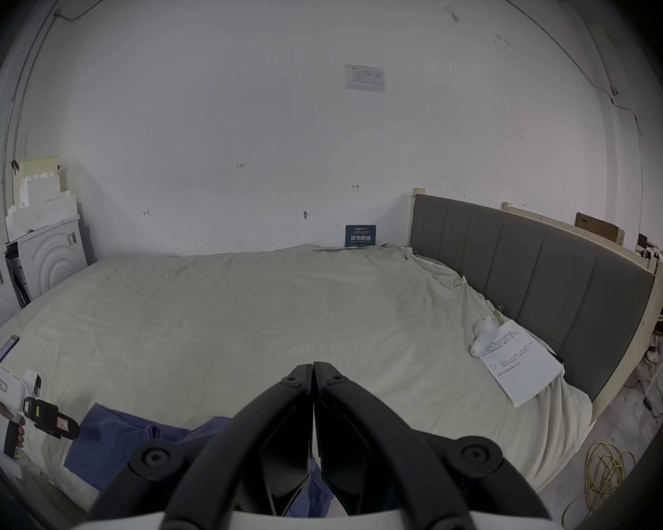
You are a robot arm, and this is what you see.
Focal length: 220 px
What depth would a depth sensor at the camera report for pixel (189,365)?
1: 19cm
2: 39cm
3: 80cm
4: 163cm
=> 2
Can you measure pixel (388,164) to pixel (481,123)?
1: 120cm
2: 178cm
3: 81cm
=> 3
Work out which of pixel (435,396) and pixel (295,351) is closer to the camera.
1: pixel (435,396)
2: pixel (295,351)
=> 1
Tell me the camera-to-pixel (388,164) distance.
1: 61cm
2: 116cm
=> 2
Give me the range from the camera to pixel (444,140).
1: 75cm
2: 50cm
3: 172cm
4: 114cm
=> 4
